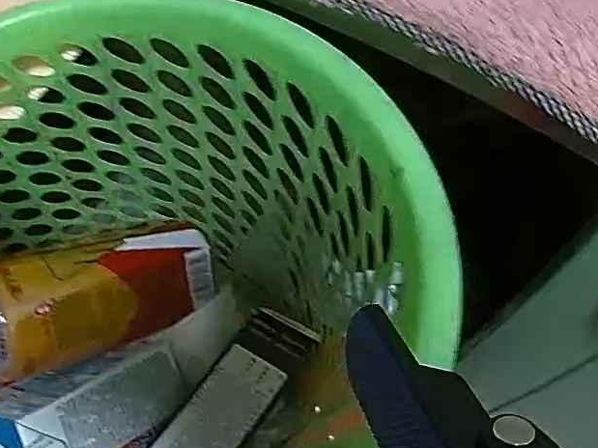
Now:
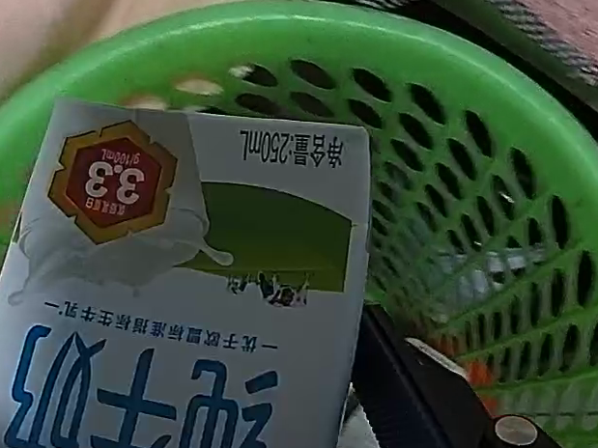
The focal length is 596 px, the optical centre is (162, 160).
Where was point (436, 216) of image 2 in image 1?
[259, 179]
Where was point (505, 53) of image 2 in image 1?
[270, 6]
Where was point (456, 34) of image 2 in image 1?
out of view
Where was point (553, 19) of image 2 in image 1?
out of view
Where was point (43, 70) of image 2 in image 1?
out of view
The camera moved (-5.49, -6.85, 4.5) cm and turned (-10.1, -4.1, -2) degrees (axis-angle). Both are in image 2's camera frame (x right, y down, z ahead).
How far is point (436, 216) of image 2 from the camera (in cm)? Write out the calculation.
In image 1: (259, 179)
Lens distortion: too large to triangulate
Depth by eye ≈ 25.8 cm
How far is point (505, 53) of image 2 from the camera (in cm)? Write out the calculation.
In image 1: (270, 6)
Lens distortion: too large to triangulate
Depth by eye ≈ 18.3 cm
